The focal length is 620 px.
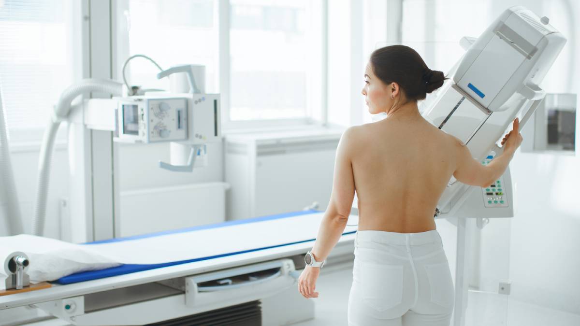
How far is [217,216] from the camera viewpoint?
445cm

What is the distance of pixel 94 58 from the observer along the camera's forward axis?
2.90 meters

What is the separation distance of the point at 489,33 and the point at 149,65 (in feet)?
9.04

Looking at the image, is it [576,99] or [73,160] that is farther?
[576,99]

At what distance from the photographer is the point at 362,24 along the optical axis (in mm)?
4953

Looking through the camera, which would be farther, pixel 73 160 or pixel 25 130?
pixel 25 130

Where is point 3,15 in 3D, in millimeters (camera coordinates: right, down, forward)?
(-1632, -843, 3529)

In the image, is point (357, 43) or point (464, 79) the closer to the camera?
point (464, 79)

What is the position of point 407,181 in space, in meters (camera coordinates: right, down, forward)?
(0.32, 0.05, 1.70)

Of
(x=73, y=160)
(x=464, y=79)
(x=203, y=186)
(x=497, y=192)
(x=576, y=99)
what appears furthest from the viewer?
(x=203, y=186)

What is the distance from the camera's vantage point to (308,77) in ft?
17.5

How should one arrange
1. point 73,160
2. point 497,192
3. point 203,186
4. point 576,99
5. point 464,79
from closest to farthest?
point 464,79, point 497,192, point 73,160, point 576,99, point 203,186

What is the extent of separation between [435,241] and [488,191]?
0.90 m

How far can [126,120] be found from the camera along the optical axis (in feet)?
8.57

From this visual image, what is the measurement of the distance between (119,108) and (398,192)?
1.41m

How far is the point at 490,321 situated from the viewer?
108 inches

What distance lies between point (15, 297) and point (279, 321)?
1543 mm

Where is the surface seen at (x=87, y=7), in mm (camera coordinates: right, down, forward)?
(-928, -714, 2840)

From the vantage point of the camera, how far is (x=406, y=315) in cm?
174

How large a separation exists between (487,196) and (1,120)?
214 centimetres

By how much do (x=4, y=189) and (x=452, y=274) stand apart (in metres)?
2.06

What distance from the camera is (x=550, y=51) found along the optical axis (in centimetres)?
207

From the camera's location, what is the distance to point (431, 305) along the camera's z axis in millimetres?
1703
